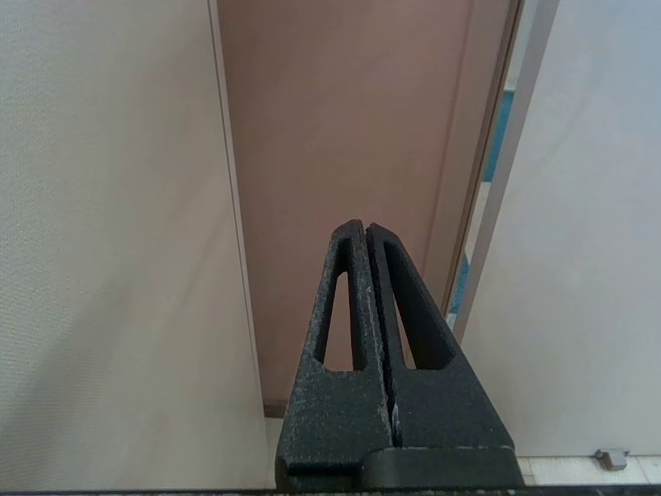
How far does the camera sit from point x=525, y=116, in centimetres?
47 cm from the camera.
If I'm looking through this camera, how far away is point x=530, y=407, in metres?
About 0.74 m.
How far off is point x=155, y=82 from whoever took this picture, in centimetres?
34 cm from the camera.
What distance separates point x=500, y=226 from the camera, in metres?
That's 0.54 m.
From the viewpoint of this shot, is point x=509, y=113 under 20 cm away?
No.
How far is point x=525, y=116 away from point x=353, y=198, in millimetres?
I get 241 mm.
